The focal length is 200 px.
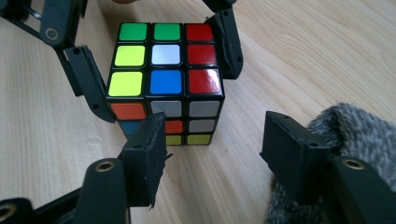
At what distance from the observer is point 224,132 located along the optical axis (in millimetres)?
149

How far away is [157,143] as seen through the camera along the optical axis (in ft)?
0.241

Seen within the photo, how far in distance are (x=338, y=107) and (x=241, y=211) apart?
0.084 m

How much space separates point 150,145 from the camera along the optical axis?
0.217 feet

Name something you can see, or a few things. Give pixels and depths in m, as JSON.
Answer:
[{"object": "grey furry cloth", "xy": [344, 140], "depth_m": 0.104}, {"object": "cube", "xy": [166, 81], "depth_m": 0.084}]

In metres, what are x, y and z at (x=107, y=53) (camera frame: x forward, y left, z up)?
(0.182, 0.082, 0.052)

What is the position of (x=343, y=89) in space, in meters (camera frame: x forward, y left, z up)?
(0.177, -0.128, 0.020)

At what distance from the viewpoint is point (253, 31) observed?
0.690 feet

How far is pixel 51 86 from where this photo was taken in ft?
0.525

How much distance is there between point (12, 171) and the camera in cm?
12.6

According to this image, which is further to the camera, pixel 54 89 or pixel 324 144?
pixel 54 89

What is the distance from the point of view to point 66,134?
14.0 cm

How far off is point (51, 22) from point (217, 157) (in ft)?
0.383

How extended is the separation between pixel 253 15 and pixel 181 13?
0.262 feet

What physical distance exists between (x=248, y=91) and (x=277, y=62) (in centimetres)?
4.7

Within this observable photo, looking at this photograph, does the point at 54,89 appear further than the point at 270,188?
Yes

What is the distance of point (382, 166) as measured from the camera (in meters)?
0.091

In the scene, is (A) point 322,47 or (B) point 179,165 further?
(A) point 322,47
